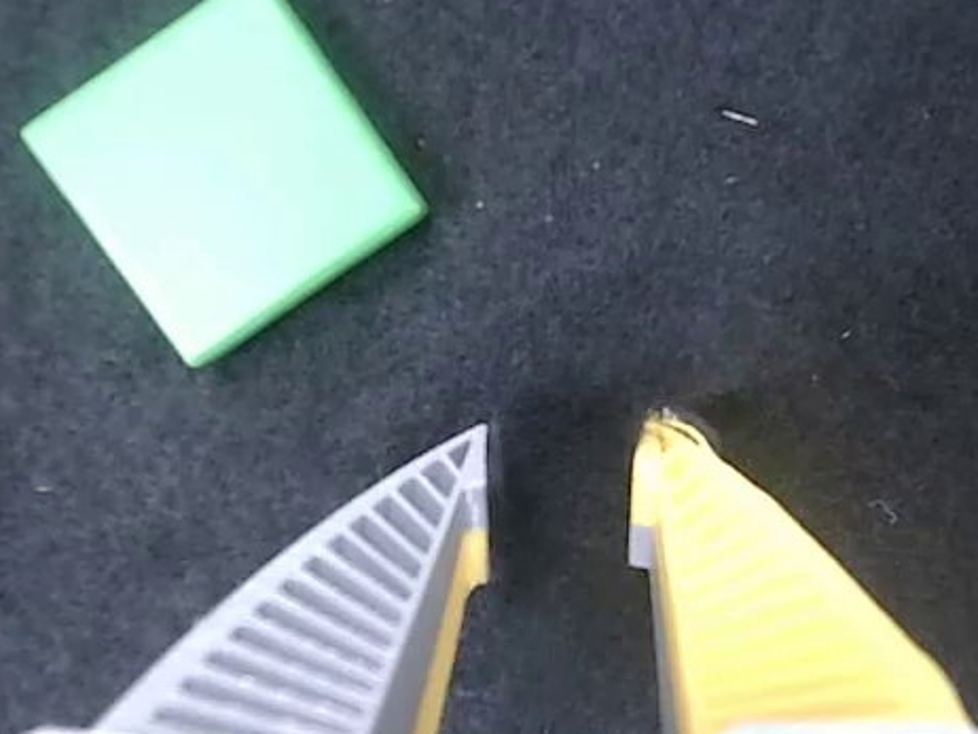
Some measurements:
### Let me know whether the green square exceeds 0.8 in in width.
yes

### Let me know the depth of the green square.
about 4.5 in

